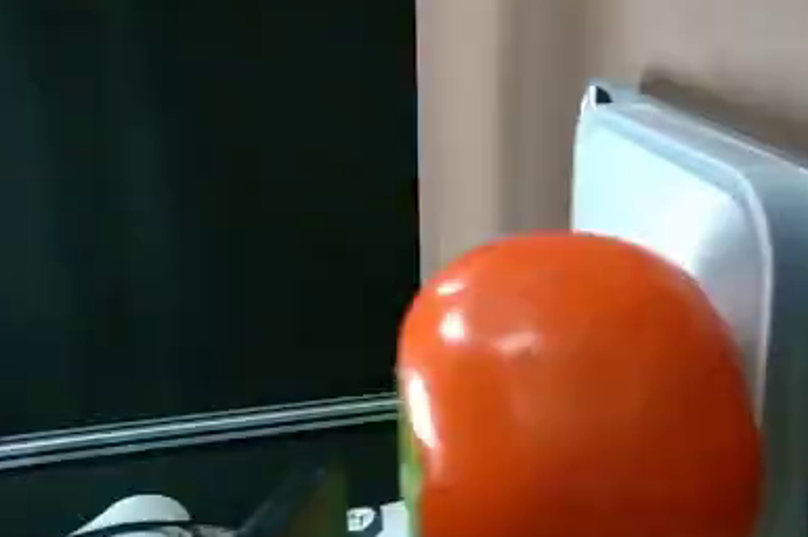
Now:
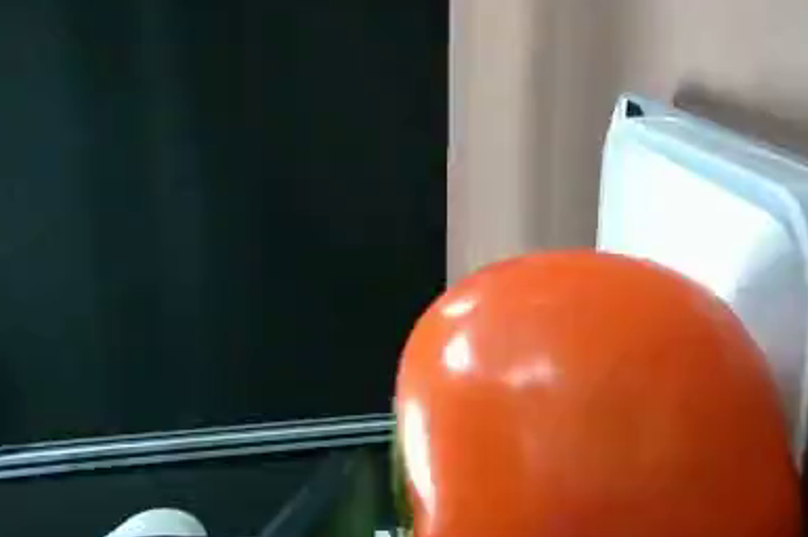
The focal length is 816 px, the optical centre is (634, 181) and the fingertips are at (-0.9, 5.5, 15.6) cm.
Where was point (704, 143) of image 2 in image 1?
[667, 128]
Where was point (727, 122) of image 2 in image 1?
[687, 108]
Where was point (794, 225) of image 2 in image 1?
[749, 204]
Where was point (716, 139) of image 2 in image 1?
[678, 124]
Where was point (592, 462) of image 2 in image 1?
[574, 420]
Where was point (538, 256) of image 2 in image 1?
[519, 238]
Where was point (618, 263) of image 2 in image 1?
[591, 242]
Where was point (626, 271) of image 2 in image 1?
[599, 250]
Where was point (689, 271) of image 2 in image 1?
[655, 247]
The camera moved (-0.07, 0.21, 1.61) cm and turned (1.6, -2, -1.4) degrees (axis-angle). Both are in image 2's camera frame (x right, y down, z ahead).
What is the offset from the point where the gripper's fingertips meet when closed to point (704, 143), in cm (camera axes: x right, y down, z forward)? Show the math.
In image 1: (667, 128)
Lens distortion: small
Corrected for the turn = (667, 128) rotated by (-1.6, 2, 1.4) degrees = (697, 152)
Disparity in y = 152 - 143 = 9 px, too small to triangulate
Depth by eye: about 20.5 cm
Right of the camera = (x - centre x) * depth / focal length = (704 - 634) * 20.5 / 816 = 1.8 cm
Down from the camera = (y - centre y) * depth / focal length = (143 - 181) * 20.5 / 816 = -1.0 cm
From the fingertips = (right, down, depth) - fingertips = (1.8, -1.0, 20.5) - (-0.9, 5.5, 15.6) = (2.7, -6.5, 4.9) cm
Between the fingers? no
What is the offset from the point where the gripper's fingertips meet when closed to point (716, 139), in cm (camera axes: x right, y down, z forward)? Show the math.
In image 1: (678, 124)
Lens distortion: small
Corrected for the turn = (678, 124) rotated by (-1.6, 2, 1.4) degrees = (708, 148)
Disparity in y = 148 - 139 = 9 px, too small to triangulate
Depth by eye: about 21.2 cm
Right of the camera = (x - centre x) * depth / focal length = (716 - 634) * 21.2 / 816 = 2.1 cm
Down from the camera = (y - centre y) * depth / focal length = (139 - 181) * 21.2 / 816 = -1.1 cm
From the fingertips = (right, down, depth) - fingertips = (2.1, -1.1, 21.2) - (-0.9, 5.5, 15.6) = (3.0, -6.6, 5.6) cm
Between the fingers? no
